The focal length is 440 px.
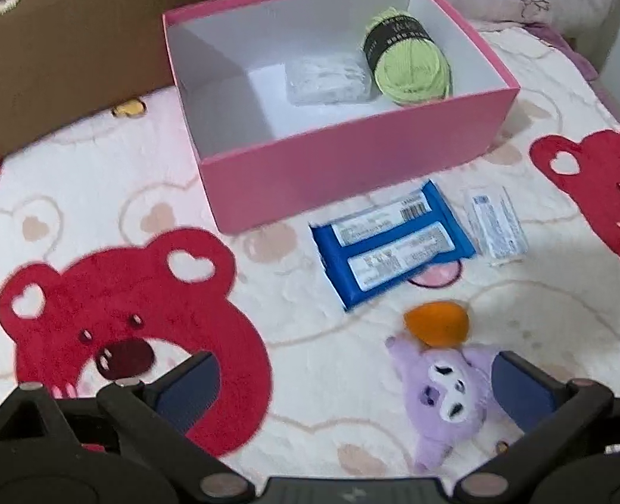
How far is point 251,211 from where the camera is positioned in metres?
0.379

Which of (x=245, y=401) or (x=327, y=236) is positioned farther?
(x=327, y=236)

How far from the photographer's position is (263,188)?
355 mm

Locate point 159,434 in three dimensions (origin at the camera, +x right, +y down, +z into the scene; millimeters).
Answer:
(-29, 34, 76)

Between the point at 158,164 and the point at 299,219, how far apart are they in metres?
0.160

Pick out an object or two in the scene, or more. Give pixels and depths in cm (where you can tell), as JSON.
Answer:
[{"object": "small white sachet", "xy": [498, 226], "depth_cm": 39.1}, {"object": "green yarn ball", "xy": [408, 58], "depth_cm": 41.9}, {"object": "bear-print fleece blanket", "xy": [67, 195], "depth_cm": 41.7}, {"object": "open pink cardboard box", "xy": [347, 165], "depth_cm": 36.9}, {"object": "clear-wrapped white pack", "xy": [326, 77]}]

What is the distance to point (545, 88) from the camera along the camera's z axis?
0.491 meters

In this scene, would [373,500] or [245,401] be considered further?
[245,401]

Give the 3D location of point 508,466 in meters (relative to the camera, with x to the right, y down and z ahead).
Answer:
(0.032, 0.036, 0.062)

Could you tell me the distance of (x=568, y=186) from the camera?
431 mm

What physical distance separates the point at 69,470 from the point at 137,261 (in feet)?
1.161

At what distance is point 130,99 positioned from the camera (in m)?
0.468

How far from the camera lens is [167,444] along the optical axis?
7.3cm

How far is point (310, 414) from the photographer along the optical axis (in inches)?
13.23

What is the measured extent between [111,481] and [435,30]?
510 millimetres

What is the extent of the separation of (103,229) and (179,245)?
8.3 centimetres

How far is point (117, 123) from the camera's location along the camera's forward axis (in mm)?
456

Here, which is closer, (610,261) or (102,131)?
(610,261)
